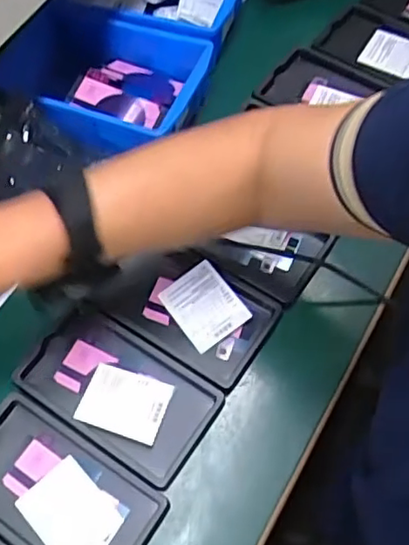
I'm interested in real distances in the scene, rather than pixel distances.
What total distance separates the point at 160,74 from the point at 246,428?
0.379 metres

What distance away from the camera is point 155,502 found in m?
0.453

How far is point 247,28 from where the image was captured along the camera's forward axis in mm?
747

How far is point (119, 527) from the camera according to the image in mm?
447

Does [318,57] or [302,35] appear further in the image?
[302,35]

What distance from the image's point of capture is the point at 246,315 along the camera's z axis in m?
0.528

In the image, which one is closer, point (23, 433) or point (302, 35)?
point (23, 433)

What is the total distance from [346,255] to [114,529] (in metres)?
0.312

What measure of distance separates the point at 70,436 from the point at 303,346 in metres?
0.217

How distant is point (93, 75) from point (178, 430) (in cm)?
36.7

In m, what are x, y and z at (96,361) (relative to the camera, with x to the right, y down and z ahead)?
(-0.094, 0.077, 0.510)

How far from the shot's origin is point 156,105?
1.991 feet

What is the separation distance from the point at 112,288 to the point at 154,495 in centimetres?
18.6

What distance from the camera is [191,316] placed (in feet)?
1.739

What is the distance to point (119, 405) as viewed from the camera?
49.0 centimetres

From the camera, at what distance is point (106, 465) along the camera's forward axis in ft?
1.534

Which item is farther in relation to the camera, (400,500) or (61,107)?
(61,107)

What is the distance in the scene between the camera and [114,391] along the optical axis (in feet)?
1.630

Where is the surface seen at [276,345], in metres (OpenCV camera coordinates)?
(0.064, 0.066, 0.541)

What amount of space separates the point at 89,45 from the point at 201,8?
0.568ft

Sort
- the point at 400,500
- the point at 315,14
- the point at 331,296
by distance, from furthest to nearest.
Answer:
the point at 315,14, the point at 331,296, the point at 400,500

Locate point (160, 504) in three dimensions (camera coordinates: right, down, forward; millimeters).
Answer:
(-34, 178, 452)

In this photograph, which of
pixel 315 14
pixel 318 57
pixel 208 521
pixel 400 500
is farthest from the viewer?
pixel 315 14
